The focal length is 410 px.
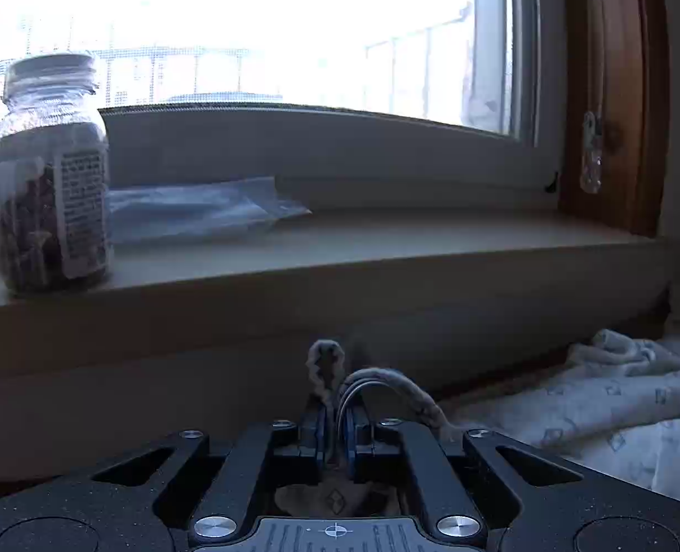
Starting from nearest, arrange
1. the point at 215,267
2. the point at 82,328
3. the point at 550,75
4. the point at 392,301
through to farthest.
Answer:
the point at 82,328 < the point at 215,267 < the point at 392,301 < the point at 550,75

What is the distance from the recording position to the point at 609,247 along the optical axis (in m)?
0.290

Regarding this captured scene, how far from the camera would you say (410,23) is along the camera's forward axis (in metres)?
0.333

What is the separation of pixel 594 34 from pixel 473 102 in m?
0.192

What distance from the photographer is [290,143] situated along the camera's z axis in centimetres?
28.0

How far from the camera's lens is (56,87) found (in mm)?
107

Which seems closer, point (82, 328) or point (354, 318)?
point (82, 328)

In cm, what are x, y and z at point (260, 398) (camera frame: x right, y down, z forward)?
(-4.1, 6.3, 20.4)

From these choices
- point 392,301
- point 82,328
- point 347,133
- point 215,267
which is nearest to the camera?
point 82,328

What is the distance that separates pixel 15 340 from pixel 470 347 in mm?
274

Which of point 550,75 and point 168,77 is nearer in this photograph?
point 168,77

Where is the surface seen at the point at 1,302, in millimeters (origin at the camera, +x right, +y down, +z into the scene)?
(-117, 6, 108)

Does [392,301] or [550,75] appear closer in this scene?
[392,301]

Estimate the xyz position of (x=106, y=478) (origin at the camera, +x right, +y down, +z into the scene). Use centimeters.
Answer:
(-4.7, 4.0, 6.7)

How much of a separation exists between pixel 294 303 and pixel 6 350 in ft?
0.366

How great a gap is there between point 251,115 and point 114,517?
9.98 inches

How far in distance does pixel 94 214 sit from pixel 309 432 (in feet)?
0.338

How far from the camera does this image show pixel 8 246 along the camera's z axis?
0.113 meters

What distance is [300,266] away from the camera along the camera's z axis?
0.160 meters

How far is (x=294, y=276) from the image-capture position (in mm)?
157

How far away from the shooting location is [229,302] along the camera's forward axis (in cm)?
14.6

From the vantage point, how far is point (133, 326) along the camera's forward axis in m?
0.131

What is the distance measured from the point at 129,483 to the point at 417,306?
0.487ft
